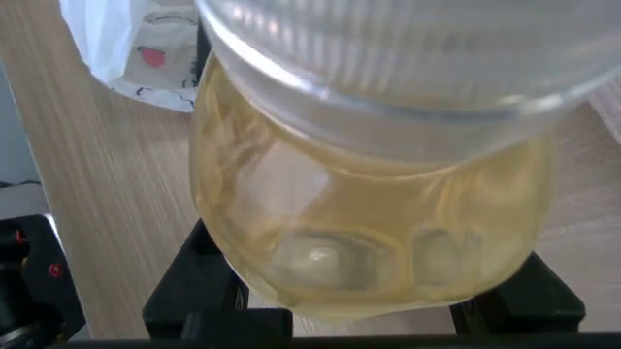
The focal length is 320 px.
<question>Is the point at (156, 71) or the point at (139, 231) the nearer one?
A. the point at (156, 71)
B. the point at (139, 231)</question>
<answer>B</answer>
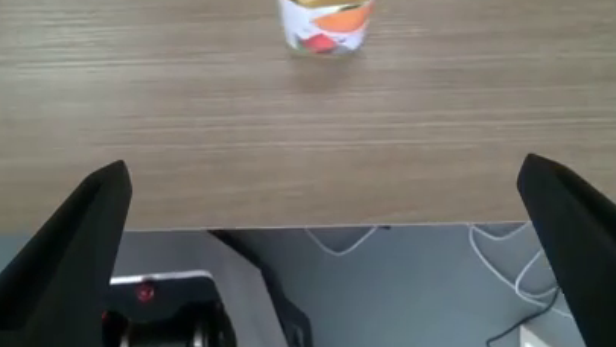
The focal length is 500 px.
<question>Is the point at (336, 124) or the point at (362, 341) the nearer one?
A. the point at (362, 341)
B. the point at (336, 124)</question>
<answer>B</answer>
